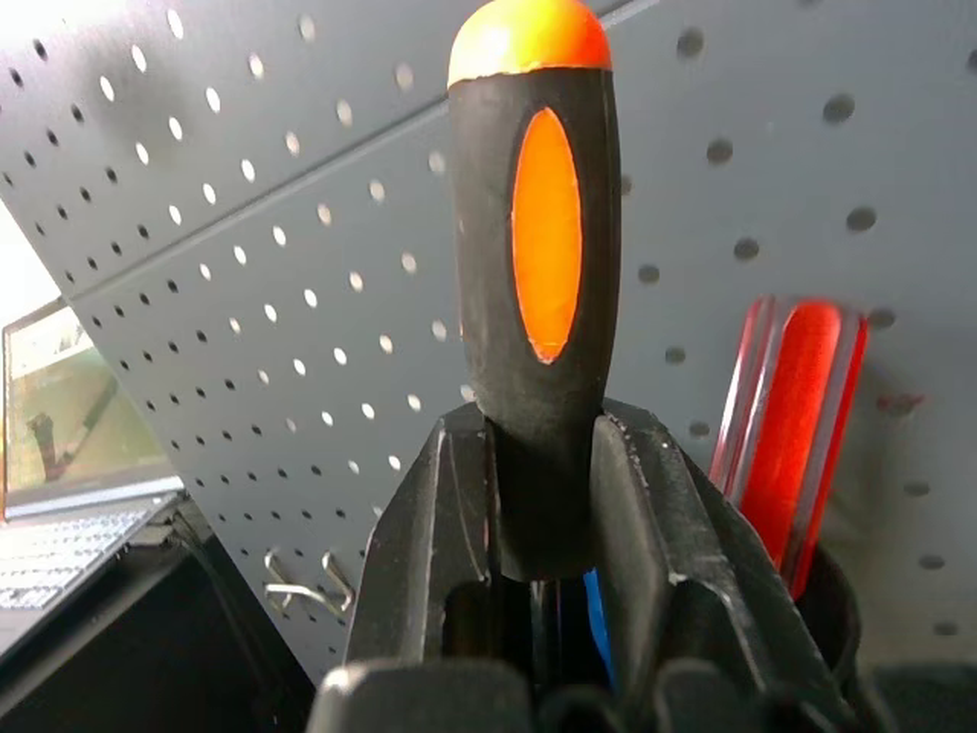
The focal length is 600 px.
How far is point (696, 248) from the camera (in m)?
0.161
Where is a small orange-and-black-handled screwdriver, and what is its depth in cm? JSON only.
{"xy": [530, 90], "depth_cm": 7.2}
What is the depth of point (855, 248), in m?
0.145
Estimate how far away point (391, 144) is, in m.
0.194
